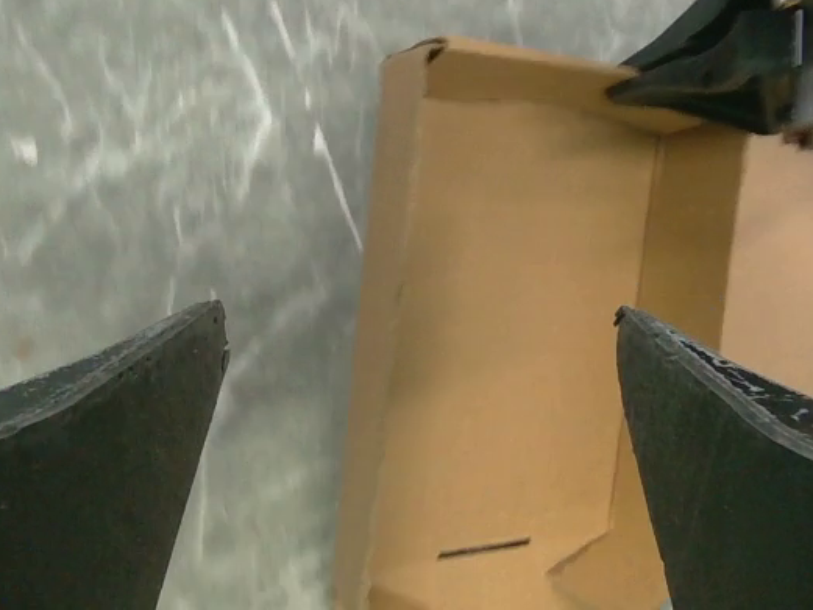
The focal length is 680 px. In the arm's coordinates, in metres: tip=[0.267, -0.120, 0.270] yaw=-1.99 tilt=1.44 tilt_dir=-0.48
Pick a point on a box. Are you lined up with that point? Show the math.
Box: at (570, 205)
Going straight down, the gripper lands at: (224, 500)
Offset right in the picture ≈ 0.141 m
Offset up in the picture ≈ 0.147 m
Picture right, in the arm's axes = (cos(yaw), sin(yaw)) = (cos(-1.99), sin(-1.99)) = (-0.407, -0.913)
Picture up, in the arm's axes = (-sin(yaw), cos(yaw)) = (0.913, -0.407)
Move = offset right × picture right + offset up × picture up = 0.141 × (-0.407, -0.913) + 0.147 × (0.913, -0.407) = (0.077, -0.189) m
Target = tip + move = (0.267, -0.120) + (0.077, -0.189) = (0.344, -0.309) m
Length of the move = √(0.077² + (-0.189)²) = 0.204 m
Lined up (within 0.02 m)? 0.204 ≥ 0.02, so no
